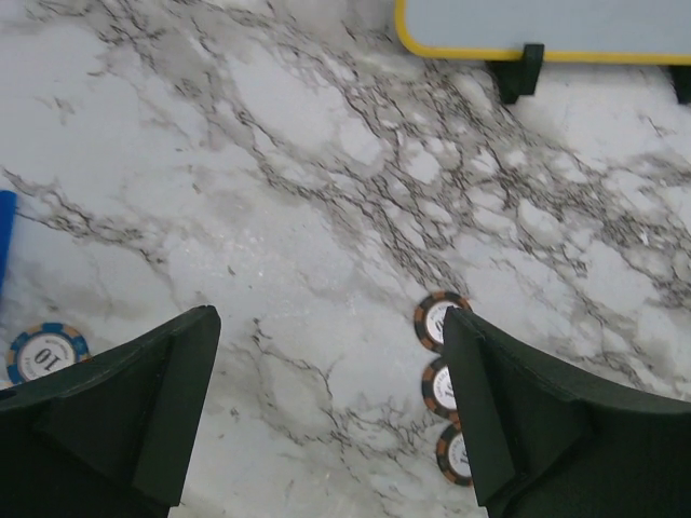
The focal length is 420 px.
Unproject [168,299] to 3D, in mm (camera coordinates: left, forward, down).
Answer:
(104, 244, 20)

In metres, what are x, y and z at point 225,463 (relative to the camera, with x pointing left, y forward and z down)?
(0.070, 0.239, 0.113)

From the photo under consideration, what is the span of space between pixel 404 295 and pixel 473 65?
0.559 ft

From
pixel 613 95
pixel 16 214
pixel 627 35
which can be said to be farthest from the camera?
pixel 613 95

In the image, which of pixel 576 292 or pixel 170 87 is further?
pixel 576 292

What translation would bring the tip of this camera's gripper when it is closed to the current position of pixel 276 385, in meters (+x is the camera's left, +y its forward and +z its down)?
(0.036, 0.099, 0.053)

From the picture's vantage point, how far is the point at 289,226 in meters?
0.261

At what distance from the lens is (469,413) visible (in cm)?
12.1

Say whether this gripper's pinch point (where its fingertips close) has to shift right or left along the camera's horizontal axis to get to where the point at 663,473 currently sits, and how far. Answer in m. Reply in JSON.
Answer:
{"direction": "right", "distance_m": 0.046}

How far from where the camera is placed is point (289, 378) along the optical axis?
250mm

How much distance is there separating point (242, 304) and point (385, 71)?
7.09 inches

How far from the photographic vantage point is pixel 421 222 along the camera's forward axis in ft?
0.904

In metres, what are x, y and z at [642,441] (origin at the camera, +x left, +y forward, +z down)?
(-0.036, 0.051, 0.022)

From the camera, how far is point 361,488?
0.819ft

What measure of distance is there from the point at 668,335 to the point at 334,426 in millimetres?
245

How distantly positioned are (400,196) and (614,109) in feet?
0.601

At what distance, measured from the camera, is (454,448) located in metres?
0.260

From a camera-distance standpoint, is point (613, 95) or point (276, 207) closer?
point (276, 207)

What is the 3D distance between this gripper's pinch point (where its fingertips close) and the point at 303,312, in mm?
109

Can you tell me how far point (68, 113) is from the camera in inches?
9.70

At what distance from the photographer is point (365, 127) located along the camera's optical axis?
0.908 feet

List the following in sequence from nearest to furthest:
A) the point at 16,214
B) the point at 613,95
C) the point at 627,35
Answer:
the point at 16,214
the point at 627,35
the point at 613,95

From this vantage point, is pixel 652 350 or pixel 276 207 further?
pixel 652 350

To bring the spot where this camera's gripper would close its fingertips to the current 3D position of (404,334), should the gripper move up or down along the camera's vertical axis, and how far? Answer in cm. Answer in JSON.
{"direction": "down", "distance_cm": 2.5}

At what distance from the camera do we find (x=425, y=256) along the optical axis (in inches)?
10.76

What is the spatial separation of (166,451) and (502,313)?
0.741ft

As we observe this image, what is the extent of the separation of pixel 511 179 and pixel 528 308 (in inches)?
3.48
